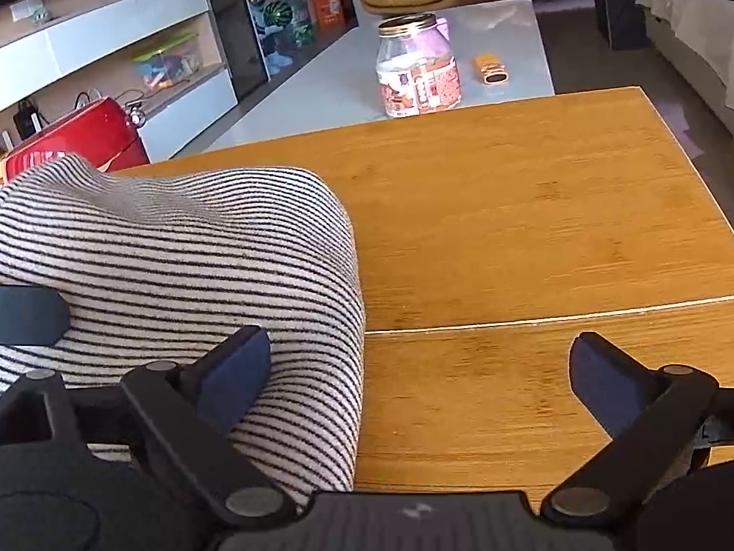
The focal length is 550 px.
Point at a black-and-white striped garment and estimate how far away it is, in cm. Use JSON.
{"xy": [162, 266], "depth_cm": 16.8}
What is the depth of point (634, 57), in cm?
218.9
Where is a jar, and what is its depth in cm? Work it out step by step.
Location: (417, 66)
Opposite edges: (377, 71), (454, 57)
Apparent size = sqrt((454 - 377)^2 + (71 - 57)^2) = 78 px
Actual size: about 11.5 cm
Depth = focal length * actual size / apparent size = 550 * 11.5 / 78 = 81.1 cm
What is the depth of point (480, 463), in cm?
16.5
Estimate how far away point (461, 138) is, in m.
0.400
